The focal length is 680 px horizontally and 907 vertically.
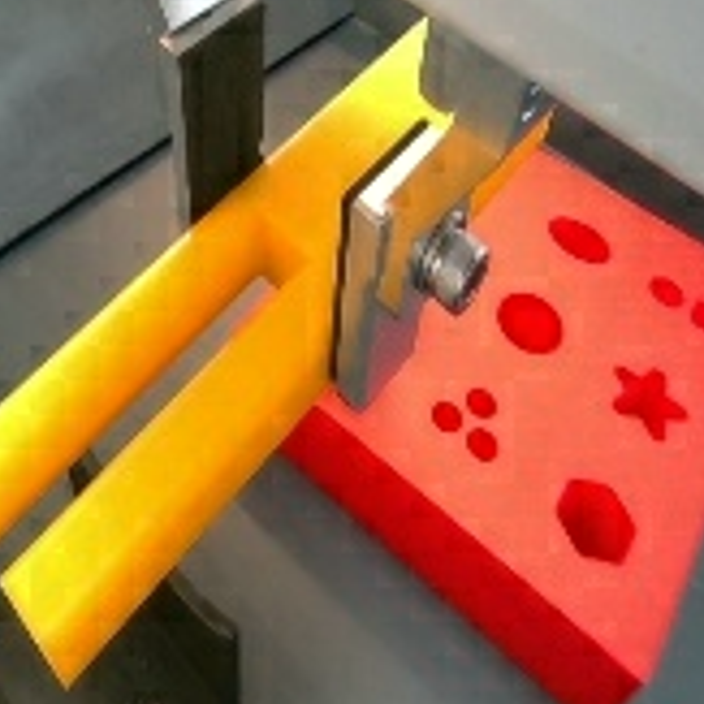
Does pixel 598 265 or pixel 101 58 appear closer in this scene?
pixel 598 265

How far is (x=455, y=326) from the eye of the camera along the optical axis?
38.4cm

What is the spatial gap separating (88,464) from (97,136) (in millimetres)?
251

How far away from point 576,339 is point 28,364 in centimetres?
32.2

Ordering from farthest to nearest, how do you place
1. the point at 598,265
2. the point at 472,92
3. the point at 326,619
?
the point at 598,265, the point at 326,619, the point at 472,92

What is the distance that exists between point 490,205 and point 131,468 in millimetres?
355

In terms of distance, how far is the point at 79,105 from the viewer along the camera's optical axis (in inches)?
18.66

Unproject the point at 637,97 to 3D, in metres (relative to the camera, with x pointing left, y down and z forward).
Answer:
(-0.027, -0.018, 0.070)

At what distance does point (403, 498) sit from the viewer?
335 mm

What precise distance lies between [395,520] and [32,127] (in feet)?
1.06

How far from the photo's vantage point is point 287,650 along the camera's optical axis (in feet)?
1.07

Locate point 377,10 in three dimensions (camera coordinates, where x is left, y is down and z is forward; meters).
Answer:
(-0.021, -0.229, 0.628)

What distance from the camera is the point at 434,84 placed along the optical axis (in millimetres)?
122

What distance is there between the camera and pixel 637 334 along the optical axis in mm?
397

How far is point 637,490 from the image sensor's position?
0.34 meters

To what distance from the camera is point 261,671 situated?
1.048ft

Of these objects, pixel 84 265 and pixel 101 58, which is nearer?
pixel 84 265

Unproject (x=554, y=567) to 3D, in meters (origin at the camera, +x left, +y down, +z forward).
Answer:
(-0.090, 0.073, 0.313)

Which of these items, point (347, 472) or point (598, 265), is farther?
point (598, 265)

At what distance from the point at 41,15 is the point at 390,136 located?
39.6 cm

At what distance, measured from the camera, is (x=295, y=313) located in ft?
0.46

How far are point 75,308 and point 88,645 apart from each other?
344mm

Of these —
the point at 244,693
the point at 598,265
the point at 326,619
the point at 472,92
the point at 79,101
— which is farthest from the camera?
the point at 79,101
